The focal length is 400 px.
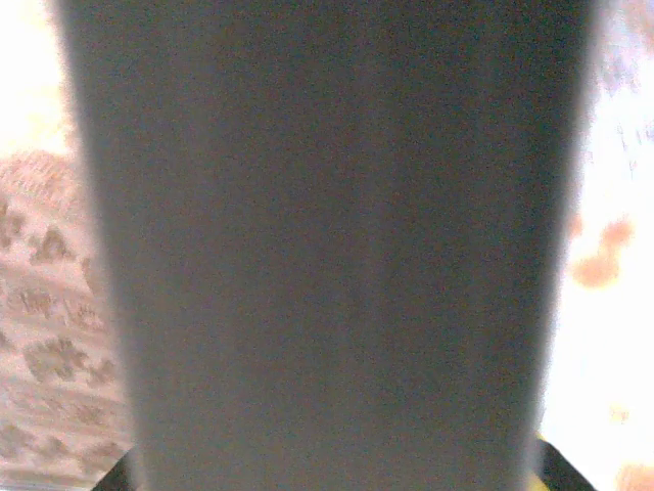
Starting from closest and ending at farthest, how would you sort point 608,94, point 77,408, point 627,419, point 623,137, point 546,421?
point 627,419 < point 546,421 < point 623,137 < point 608,94 < point 77,408

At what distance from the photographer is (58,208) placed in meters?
0.458

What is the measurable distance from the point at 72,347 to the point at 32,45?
0.360m

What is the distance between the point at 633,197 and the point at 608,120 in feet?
0.350

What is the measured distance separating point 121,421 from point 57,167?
0.380 metres

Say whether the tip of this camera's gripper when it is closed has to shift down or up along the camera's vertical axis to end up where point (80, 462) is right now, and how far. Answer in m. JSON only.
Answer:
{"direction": "down", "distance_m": 0.289}

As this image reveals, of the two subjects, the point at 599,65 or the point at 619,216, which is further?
the point at 599,65

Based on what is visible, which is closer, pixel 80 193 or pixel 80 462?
pixel 80 193

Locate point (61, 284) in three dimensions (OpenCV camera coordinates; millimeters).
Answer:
(-334, 48, 489)

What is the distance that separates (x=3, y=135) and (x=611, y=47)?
0.686 meters

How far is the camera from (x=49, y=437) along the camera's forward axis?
21.83 inches

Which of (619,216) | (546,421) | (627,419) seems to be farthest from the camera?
(619,216)

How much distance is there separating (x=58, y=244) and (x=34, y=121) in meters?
0.142

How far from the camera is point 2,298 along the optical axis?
470mm

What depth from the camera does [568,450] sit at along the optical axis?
315 millimetres

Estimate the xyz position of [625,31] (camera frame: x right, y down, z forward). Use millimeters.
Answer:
(344, -250, 460)

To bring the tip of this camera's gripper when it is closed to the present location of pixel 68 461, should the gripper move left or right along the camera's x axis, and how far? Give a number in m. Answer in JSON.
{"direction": "left", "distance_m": 0.387}

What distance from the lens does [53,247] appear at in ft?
1.545

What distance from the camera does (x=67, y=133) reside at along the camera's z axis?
435 mm

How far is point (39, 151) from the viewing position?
17.00 inches

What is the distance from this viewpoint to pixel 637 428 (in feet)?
0.958

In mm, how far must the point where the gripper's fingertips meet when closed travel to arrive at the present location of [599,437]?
317

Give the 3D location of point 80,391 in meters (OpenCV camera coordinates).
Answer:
(-0.348, 0.201, 0.547)

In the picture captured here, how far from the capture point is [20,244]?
0.457 meters

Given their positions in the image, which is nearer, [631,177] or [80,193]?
[631,177]

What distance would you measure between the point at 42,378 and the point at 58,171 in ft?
0.923

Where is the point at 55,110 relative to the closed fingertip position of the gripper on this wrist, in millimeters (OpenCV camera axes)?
(-297, -180, 329)
